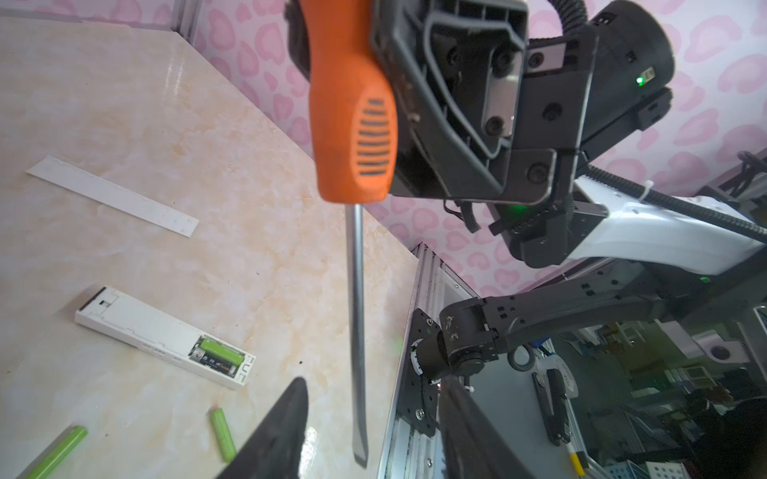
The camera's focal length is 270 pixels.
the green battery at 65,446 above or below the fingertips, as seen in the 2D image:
below
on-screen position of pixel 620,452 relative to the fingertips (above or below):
below
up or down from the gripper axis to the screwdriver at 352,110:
up
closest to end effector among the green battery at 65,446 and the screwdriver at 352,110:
the screwdriver
